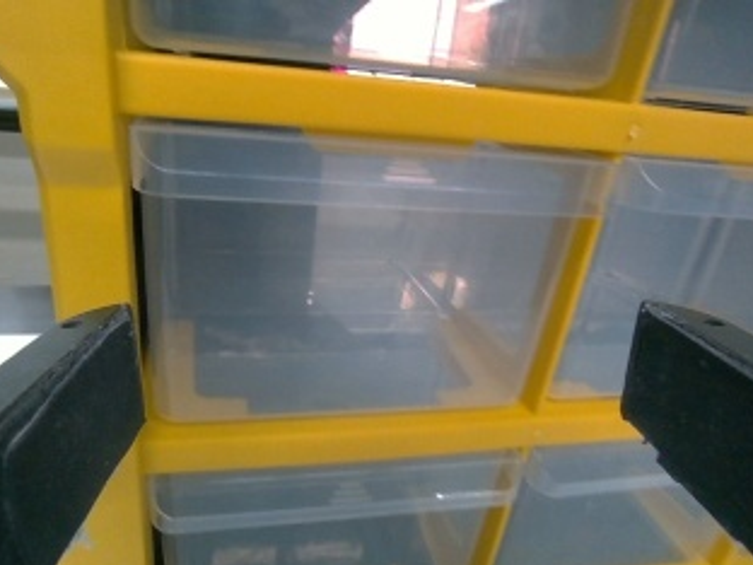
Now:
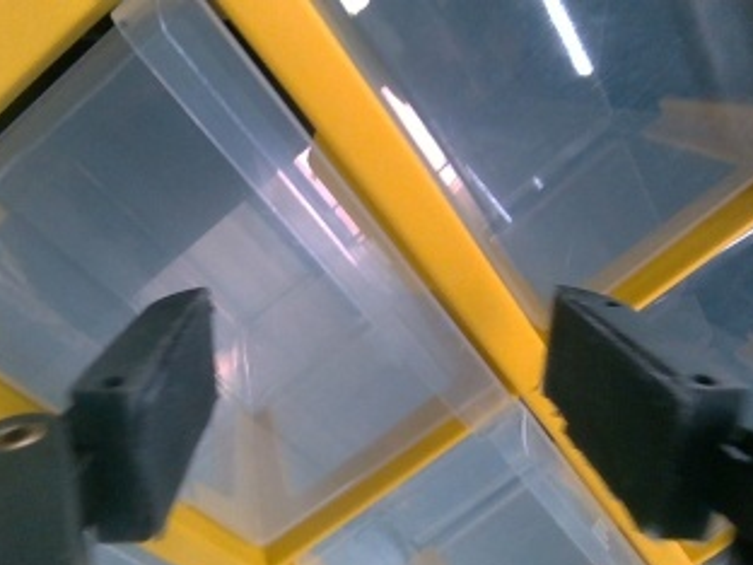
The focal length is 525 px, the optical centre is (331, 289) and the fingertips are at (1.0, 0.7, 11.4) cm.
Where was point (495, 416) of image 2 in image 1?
[612, 186]
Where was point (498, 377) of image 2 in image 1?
[591, 156]
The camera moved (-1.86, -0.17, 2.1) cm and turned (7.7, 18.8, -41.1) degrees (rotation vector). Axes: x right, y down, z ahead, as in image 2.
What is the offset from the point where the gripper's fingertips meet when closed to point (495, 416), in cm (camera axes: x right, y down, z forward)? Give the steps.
In image 1: (612, 186)
Lens distortion: small
Without the rotation = (612, 186) rotated by (-7.7, -18.8, 41.1) degrees = (406, 391)
Parallax in x = 406 − 495 = -89 px
Pixels from centre = 406 − 331 = 75 px
Depth = (focal length × move right − pixels from centre × move ahead) ÷ parallax = (525 × (-1.86) − 75 × 2.1) ÷ (-89) = (-976.5 − 157.5) ÷ (-89) = -1134 ÷ (-89) = 12.7 cm
Right of the camera = (x − centre x) × depth ÷ focal length = (495 − 331) × 12.7 ÷ 525 = 4.0 cm
Down from the camera = (y − centre y) × depth ÷ focal length = (416 − 289) × 12.7 ÷ 525 = 3.1 cm
Offset = (right, down, depth) − fingertips = (4.0, 3.1, 12.7) − (1.0, 0.7, 11.4) = (3.0, 2.4, 1.3) cm
Would closing now pinch that exact spot? no
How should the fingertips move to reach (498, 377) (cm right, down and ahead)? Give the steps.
In image 1: (591, 156)
Lens distortion: small
Without the rotation = (591, 156) rotated by (-7.7, -18.8, 41.1) degrees = (409, 358)
Parallax in x = 409 − 498 = -89 px
Pixels from centre = 409 − 331 = 78 px
Depth = (focal length × move right − pixels from centre × move ahead) ÷ parallax = (525 × (-1.86) − 78 × 2.1) ÷ (-89) = (-976.5 − 163.8) ÷ (-89) = -1140.3 ÷ (-89) = 12.8 cm
Right of the camera = (x − centre x) × depth ÷ focal length = (498 − 331) × 12.8 ÷ 525 = 4.1 cm
Down from the camera = (y − centre y) × depth ÷ focal length = (377 − 289) × 12.8 ÷ 525 = 2.1 cm
Offset = (right, down, depth) − fingertips = (4.1, 2.1, 12.8) − (1.0, 0.7, 11.4) = (3.1, 1.4, 1.4) cm
Would closing now pinch that exact spot? maybe
